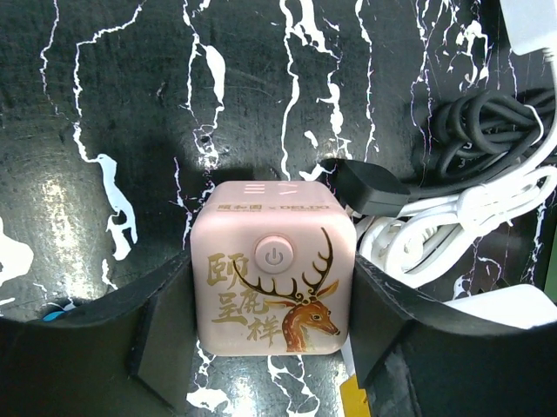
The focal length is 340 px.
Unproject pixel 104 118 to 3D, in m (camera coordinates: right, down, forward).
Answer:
(-0.080, -0.043, 0.154)

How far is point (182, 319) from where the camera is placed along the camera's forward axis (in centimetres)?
11.1

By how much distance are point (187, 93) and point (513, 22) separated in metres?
0.21

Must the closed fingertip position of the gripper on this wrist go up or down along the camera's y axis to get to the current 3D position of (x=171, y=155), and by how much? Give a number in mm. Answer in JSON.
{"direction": "up", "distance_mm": 48}

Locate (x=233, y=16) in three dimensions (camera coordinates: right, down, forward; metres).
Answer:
(-0.023, -0.097, 0.167)

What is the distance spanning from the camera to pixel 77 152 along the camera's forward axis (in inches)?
6.00

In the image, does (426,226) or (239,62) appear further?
(426,226)

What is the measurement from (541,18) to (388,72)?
97mm

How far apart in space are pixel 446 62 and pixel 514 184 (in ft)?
0.32

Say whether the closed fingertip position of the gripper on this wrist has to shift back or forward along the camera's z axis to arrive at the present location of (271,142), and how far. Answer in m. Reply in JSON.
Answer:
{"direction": "forward", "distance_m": 0.039}

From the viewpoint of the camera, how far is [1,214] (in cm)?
14.6

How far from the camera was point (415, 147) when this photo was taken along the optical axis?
0.755 ft

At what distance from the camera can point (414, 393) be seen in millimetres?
72

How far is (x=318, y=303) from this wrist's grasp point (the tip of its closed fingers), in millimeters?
36

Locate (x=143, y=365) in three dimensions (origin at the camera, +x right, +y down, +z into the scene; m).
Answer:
(-0.032, 0.036, 0.079)

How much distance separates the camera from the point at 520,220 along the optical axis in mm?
296

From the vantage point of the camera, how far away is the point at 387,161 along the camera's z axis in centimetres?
22.3

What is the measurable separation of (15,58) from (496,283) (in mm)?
367

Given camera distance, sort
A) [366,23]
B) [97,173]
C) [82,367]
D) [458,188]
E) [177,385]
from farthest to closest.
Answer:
[458,188], [366,23], [97,173], [177,385], [82,367]

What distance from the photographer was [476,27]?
23.0 centimetres

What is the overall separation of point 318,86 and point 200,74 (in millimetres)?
66

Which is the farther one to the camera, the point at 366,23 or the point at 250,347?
the point at 366,23

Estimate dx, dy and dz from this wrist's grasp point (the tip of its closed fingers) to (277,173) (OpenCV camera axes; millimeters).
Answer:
(0, -41, 45)

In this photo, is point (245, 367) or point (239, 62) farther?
point (245, 367)

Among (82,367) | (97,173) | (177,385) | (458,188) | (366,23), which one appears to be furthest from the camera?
(458,188)

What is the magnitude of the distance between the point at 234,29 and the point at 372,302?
145 mm

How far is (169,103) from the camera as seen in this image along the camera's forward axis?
0.537 ft
